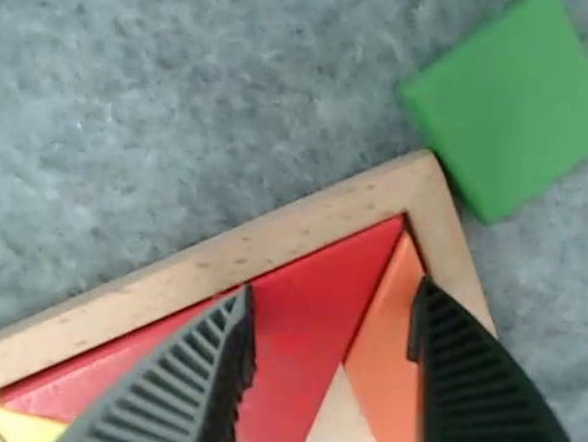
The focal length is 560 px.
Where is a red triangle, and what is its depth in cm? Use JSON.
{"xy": [312, 335], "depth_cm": 12.8}
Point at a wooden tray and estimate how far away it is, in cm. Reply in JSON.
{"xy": [287, 228], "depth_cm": 12.1}
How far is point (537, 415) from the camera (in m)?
0.088
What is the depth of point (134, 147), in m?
0.116
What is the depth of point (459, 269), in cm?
12.8
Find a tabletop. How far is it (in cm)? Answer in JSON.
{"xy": [101, 87], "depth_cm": 11.2}
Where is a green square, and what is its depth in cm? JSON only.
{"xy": [511, 97], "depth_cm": 11.6}
